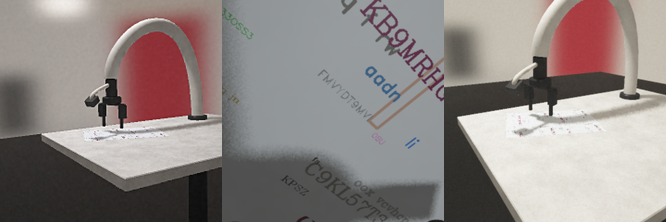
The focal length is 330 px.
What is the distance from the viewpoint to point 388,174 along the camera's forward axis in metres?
0.150

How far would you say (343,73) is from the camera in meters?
0.126

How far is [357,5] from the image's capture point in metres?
0.115

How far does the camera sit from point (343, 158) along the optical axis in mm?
146

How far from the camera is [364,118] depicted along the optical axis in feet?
0.446

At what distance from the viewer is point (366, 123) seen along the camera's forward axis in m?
0.137

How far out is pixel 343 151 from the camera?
0.472 ft

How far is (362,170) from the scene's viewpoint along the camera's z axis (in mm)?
149

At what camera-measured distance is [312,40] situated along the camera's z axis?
0.120 m
